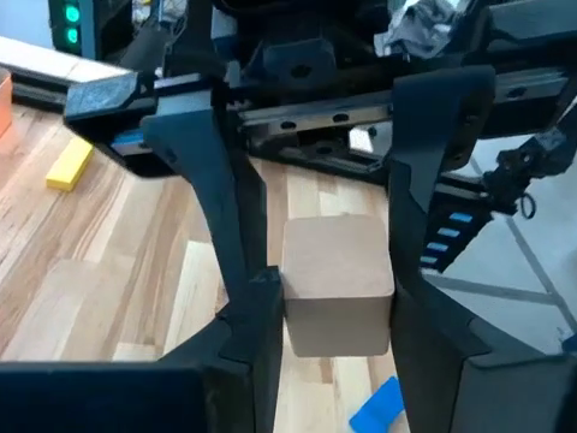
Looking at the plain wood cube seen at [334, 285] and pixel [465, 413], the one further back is the plain wood cube seen at [334, 285].
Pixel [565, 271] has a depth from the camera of 85.6 inches.
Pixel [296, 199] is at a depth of 23.8 inches.
